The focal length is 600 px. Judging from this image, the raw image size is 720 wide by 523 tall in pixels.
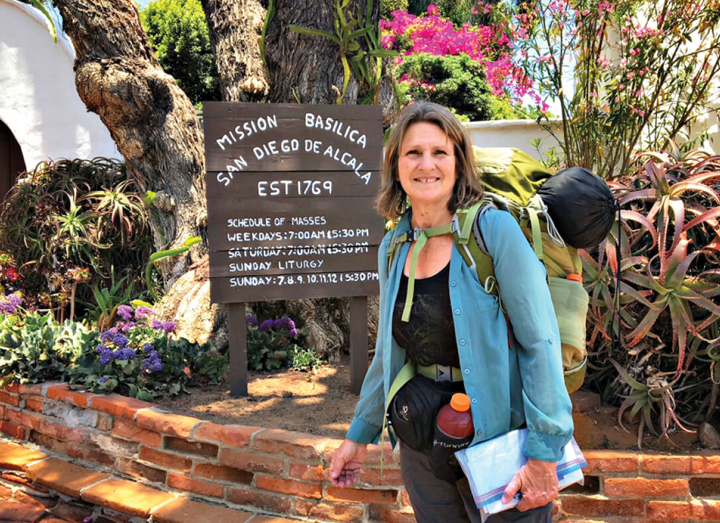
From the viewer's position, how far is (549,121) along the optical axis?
257 inches

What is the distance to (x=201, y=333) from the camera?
14.5 feet

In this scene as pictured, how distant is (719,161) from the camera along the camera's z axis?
3.12m

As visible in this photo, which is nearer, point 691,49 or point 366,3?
point 366,3

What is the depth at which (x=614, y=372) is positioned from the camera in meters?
3.10

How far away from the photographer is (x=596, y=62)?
476 cm

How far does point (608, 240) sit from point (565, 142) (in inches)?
102

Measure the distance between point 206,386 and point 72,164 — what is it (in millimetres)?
3675

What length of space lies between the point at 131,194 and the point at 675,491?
201 inches

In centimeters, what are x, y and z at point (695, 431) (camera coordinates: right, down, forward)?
(162, 82, 289)

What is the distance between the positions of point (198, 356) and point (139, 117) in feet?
7.21

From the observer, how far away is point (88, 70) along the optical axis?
4781 millimetres

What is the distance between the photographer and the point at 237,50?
4.91 meters

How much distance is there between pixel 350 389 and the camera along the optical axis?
3865 millimetres

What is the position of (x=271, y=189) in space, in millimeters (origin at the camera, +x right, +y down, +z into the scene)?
(-547, -444, 3715)

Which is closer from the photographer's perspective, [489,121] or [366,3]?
[366,3]

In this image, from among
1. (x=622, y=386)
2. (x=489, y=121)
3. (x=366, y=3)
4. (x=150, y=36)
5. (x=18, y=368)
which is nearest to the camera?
(x=622, y=386)

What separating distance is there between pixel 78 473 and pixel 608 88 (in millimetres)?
4576

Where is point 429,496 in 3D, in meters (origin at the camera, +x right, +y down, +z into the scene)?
(0.19, 0.65, 1.66)

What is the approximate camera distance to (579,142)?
17.3ft

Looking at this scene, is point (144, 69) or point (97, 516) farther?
point (144, 69)

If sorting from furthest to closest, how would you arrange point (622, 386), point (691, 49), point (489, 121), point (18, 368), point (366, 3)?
point (489, 121) > point (691, 49) > point (366, 3) > point (18, 368) > point (622, 386)

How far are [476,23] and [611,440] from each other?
17066 millimetres
